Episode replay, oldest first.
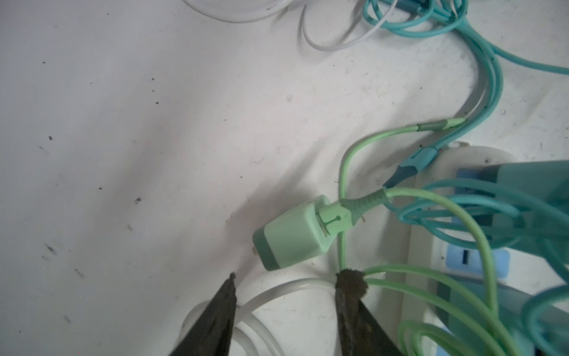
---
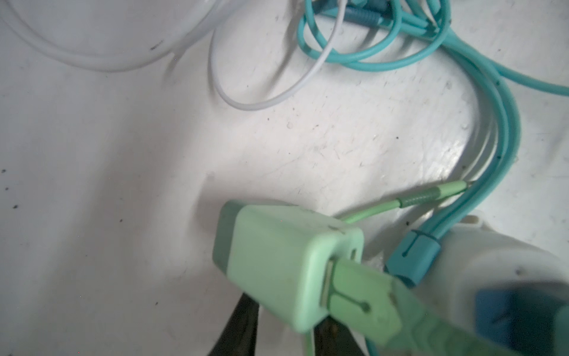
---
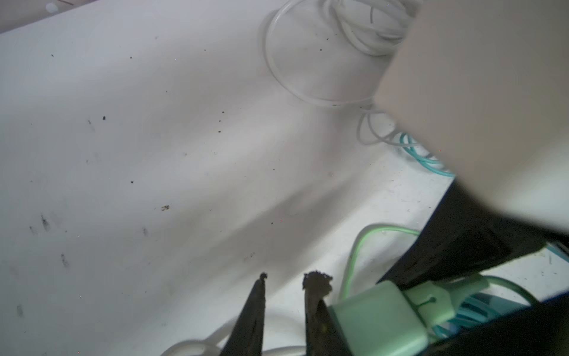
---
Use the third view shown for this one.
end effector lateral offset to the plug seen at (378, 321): right 4 centimeters
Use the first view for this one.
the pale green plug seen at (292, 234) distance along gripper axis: 3 centimeters
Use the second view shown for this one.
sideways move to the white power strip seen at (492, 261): right 8 centimeters
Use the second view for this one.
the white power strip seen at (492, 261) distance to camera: 8 centimeters
